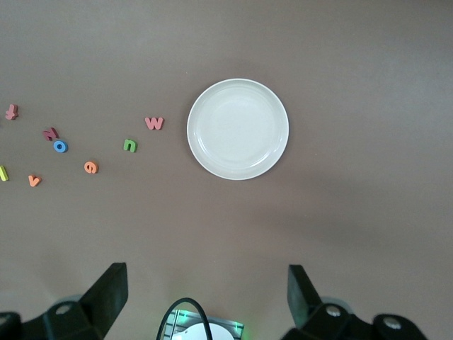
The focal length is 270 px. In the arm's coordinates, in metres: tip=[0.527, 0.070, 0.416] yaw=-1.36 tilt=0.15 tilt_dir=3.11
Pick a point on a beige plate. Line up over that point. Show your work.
Beige plate: pixel (238, 128)
Spot straight below the gripper: (228, 147)
Gap right in the picture ≈ 0.021 m
Gap up in the picture ≈ 0.040 m
Picture right, in the arm's axes = (cos(yaw), sin(yaw)) = (cos(-1.36), sin(-1.36)) = (0.209, -0.978)
Picture up, in the arm's axes = (-sin(yaw), cos(yaw)) = (0.978, 0.209)
Move = gap right × picture right + gap up × picture up = 0.021 × (0.209, -0.978) + 0.040 × (0.978, 0.209) = (0.044, -0.012) m
New position = tip + move = (0.527, 0.070) + (0.044, -0.012) = (0.571, 0.058) m
Distance to move = √(0.044² + (-0.012)²) = 0.046 m
Lined up before the move (within 0.02 m)? 0.046 ≥ 0.02, so no
